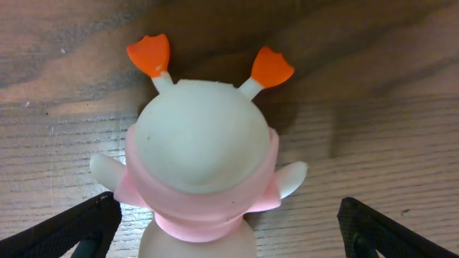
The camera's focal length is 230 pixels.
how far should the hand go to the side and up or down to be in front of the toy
0.9 cm to the left and 3.1 cm up.
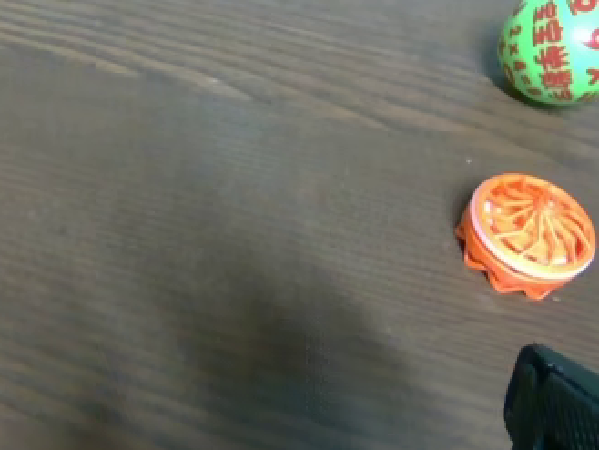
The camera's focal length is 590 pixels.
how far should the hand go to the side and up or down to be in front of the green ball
17.4 cm to the right and 0.3 cm up.
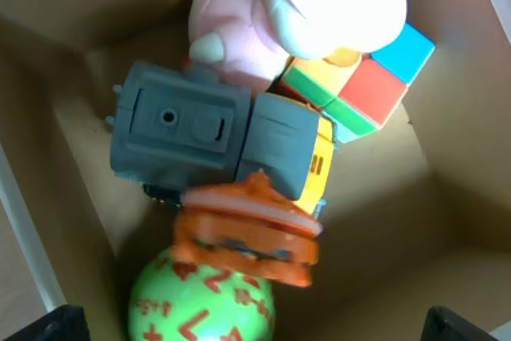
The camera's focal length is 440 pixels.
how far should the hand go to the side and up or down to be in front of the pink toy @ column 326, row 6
2.8 cm to the right and 5.8 cm up.
